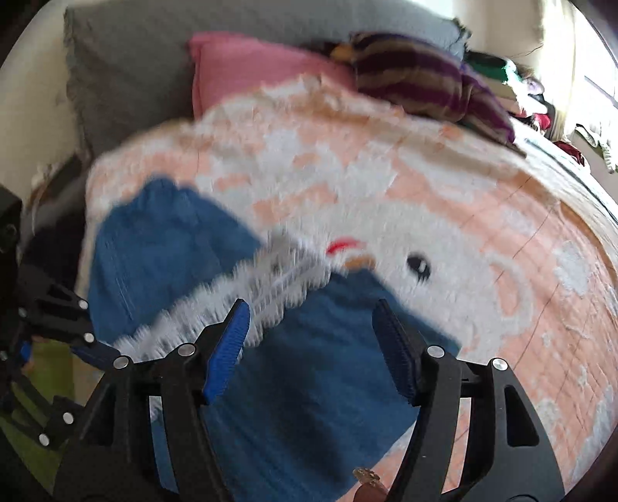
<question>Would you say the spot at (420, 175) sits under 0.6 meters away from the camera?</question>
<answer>Yes</answer>
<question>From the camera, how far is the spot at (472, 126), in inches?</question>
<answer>20 inches</answer>
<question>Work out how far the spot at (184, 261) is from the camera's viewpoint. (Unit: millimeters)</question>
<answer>203 millimeters</answer>
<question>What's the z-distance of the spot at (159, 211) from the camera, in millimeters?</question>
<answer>208 millimeters</answer>
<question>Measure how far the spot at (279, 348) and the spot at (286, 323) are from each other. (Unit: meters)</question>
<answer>0.02 meters</answer>
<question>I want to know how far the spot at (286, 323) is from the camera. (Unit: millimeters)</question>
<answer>150 millimeters</answer>
